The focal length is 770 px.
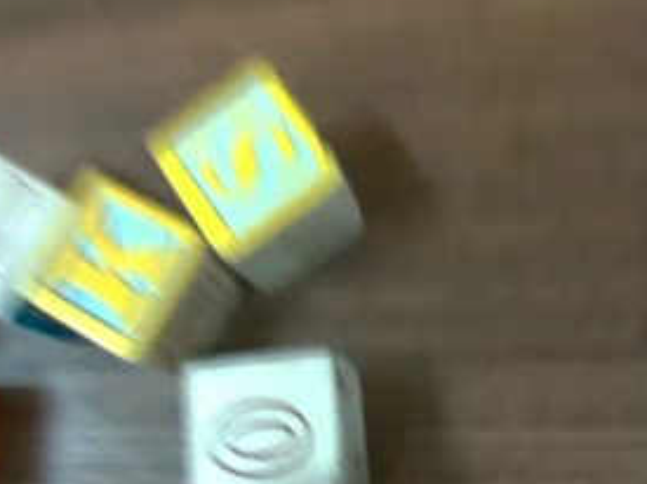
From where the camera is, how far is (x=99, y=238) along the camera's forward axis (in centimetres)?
16.3

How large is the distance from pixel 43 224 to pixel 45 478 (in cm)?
6.3

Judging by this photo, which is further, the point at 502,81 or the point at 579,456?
the point at 502,81

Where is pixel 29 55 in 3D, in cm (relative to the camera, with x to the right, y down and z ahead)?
(-8.3, -5.2, 22.0)

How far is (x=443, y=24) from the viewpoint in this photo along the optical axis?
0.197 metres

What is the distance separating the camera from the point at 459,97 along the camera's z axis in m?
0.191

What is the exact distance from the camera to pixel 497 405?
6.56 inches

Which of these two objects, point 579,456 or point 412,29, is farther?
point 412,29

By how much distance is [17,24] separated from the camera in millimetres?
223

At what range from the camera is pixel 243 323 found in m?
0.183

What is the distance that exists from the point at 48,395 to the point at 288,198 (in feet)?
0.272

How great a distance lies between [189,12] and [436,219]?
91 mm

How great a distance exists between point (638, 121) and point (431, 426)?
0.086m

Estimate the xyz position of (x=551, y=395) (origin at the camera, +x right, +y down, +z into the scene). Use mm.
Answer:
(50, 34, 165)

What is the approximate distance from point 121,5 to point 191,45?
0.079 ft

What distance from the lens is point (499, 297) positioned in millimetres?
174

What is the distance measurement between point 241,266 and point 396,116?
0.194ft

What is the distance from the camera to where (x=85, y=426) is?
18.3 cm

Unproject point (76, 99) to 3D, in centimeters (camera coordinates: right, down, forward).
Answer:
(-6.7, -3.9, 21.2)

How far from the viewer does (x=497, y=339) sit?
0.171m
